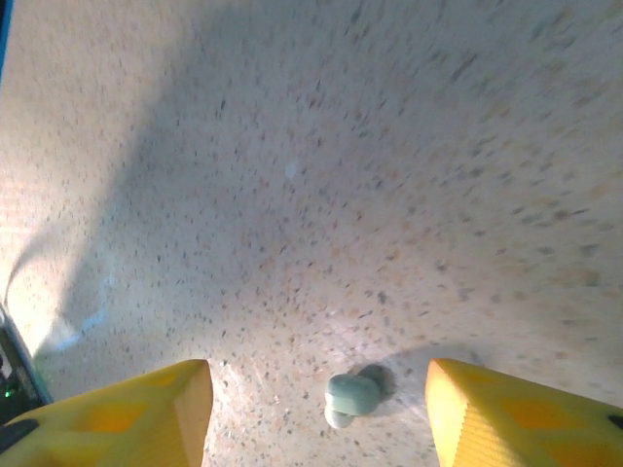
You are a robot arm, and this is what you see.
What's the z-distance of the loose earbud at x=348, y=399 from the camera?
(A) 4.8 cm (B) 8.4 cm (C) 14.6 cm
(C)
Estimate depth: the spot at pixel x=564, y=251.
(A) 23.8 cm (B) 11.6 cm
(B)
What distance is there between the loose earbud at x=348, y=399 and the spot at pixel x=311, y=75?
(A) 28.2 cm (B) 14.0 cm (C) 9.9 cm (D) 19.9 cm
(B)
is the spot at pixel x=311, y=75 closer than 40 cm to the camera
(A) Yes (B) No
(A)
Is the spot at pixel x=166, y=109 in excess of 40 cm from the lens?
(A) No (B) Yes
(A)
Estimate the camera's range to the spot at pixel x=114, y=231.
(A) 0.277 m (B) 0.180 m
(A)
